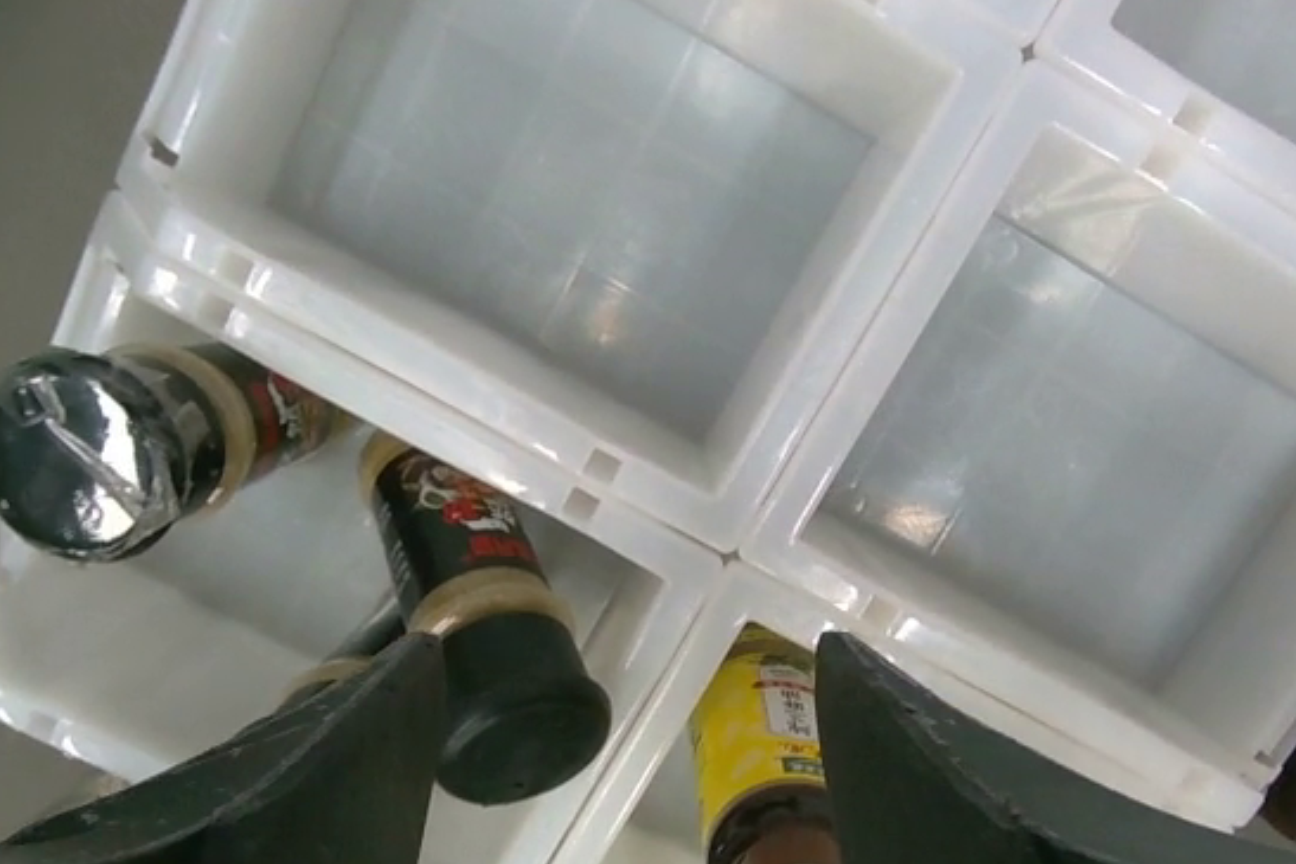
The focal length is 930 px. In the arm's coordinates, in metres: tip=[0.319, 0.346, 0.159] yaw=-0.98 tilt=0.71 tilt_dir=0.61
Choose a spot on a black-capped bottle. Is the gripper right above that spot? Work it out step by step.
Black-capped bottle: at (100, 448)
Going straight down, the gripper lands at: (635, 570)
Error right in the picture ≈ -0.101 m
Error up in the picture ≈ 0.029 m
Picture right, in the arm's axes = (cos(yaw), sin(yaw)) = (cos(-0.98), sin(-0.98)) = (0.557, -0.830)
Picture up, in the arm's axes = (-sin(yaw), cos(yaw)) = (0.830, 0.557)
Move = error right × picture right + error up × picture up = -0.101 × (0.557, -0.830) + 0.029 × (0.830, 0.557) = (-0.032, 0.100) m
Target = tip + move = (0.319, 0.346) + (-0.032, 0.100) = (0.287, 0.446) m
Length of the move = √((-0.032)² + 0.100²) = 0.105 m
Lined up (within 0.02 m)? 0.105 ≥ 0.02, so no
